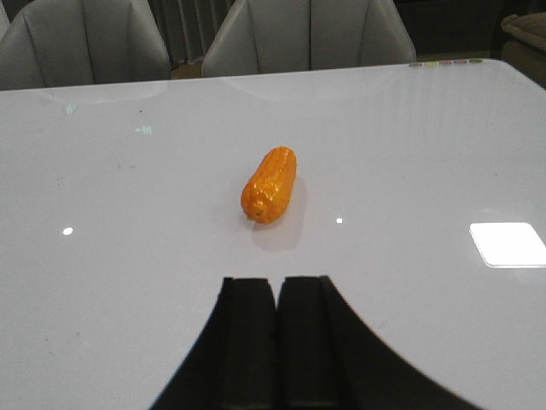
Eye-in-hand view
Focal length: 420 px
Input: Which is farther away in this picture, the surface at (363, 119) or the surface at (512, 305)?
Output: the surface at (363, 119)
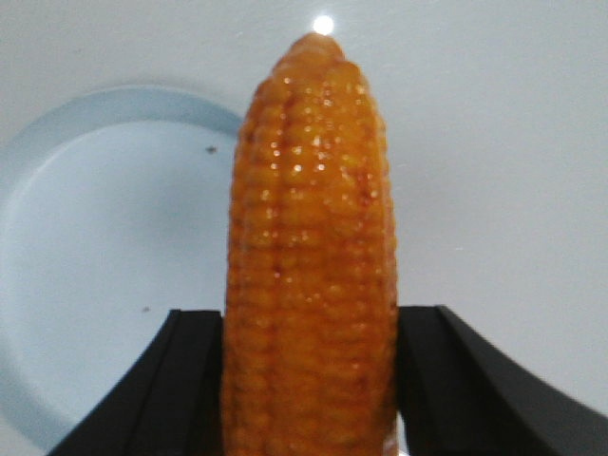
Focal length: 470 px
Input: Which is farther away in this picture, the surface at (368, 97) or the surface at (548, 353)?
Output: the surface at (548, 353)
